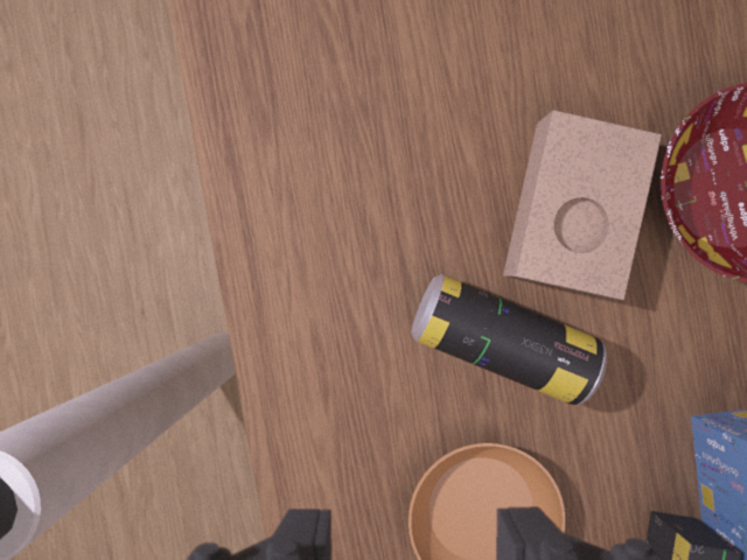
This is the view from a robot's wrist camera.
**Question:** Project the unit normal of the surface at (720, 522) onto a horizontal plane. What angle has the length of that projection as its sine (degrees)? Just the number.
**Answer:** 90

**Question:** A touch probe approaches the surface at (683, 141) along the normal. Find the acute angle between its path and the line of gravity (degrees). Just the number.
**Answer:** 53

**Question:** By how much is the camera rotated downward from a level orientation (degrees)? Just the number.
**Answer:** 88

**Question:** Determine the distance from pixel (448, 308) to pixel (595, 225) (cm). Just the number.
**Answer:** 12.7

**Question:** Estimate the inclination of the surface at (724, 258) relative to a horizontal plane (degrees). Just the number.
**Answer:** 53

